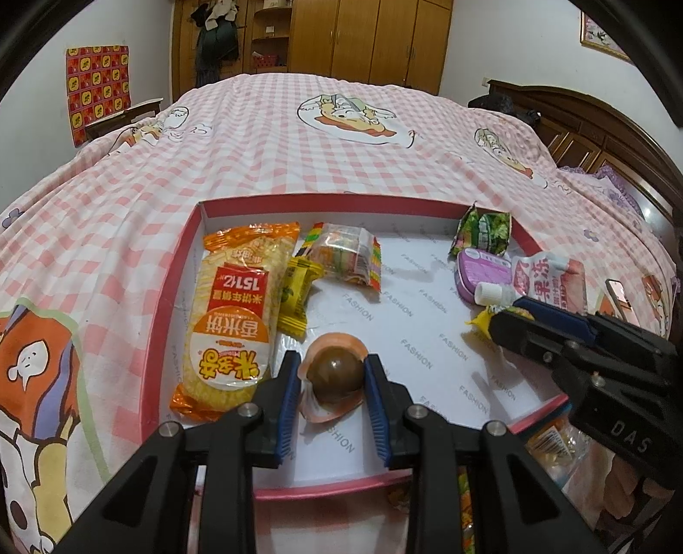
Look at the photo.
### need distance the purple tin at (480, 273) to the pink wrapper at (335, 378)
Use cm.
~12.7 cm

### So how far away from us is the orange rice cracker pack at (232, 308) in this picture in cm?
~10.4 cm

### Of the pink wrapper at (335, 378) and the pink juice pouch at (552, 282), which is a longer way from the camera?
The pink juice pouch

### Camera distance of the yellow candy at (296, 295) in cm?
~13.4 cm

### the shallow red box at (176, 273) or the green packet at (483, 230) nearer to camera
The shallow red box

